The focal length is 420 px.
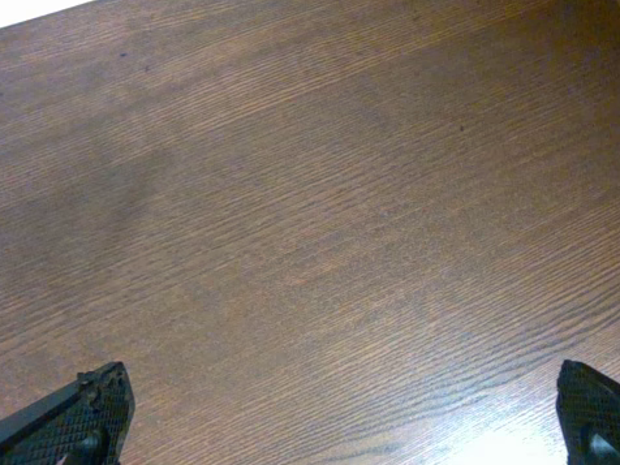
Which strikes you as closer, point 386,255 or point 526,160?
point 386,255

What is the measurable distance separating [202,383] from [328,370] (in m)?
0.088

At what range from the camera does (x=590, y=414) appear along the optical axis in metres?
0.075

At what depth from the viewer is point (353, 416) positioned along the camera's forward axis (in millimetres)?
294

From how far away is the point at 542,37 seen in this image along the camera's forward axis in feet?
1.217

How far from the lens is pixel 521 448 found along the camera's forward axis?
0.291 meters

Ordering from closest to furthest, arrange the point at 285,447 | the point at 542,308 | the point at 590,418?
the point at 590,418
the point at 285,447
the point at 542,308

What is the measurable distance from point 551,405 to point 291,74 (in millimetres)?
327

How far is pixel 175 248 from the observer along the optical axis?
318mm

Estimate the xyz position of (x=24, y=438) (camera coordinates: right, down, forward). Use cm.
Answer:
(-4.5, 3.3, 7.0)

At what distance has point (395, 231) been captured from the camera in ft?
1.065

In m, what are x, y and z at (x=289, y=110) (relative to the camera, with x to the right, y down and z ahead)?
(-0.016, -0.100, 0.346)

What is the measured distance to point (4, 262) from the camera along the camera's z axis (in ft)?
1.025

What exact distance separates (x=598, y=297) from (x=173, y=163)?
348 millimetres

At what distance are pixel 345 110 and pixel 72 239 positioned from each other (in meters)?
0.231

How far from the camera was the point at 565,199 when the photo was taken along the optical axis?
0.334 metres

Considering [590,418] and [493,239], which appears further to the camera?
[493,239]

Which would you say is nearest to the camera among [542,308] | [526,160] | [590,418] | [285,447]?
[590,418]

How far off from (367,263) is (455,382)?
0.106 metres

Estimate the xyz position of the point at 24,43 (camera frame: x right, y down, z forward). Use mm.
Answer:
(-230, -153, 352)

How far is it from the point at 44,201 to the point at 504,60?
39.4 cm

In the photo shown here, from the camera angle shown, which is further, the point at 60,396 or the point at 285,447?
the point at 285,447

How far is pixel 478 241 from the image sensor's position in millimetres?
325
